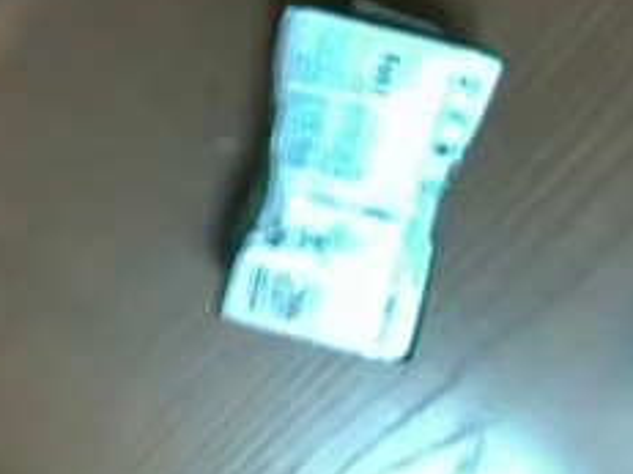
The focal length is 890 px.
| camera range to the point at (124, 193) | 26.1 cm |
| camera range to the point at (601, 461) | 27.8 cm |
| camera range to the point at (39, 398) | 27.3 cm |
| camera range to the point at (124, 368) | 27.2 cm |
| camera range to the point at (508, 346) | 27.1 cm |
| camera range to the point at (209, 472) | 27.9 cm |
